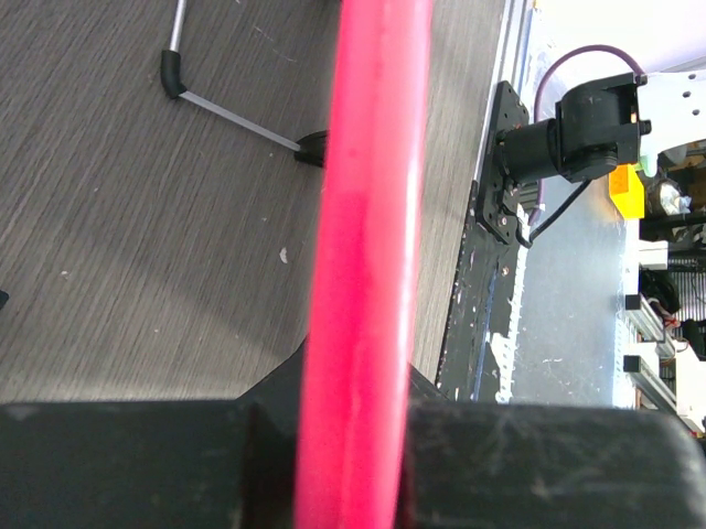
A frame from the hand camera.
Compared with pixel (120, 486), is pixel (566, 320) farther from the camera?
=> Yes.
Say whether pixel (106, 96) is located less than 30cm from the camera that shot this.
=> Yes.
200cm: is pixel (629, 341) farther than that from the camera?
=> No.
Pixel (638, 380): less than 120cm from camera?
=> Yes.
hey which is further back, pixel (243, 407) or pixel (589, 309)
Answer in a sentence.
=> It would be pixel (589, 309).
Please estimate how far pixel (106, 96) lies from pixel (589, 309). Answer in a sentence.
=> It comes to 70.5cm.
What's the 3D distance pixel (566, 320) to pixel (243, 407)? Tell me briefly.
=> About 69.3cm, straight-line.
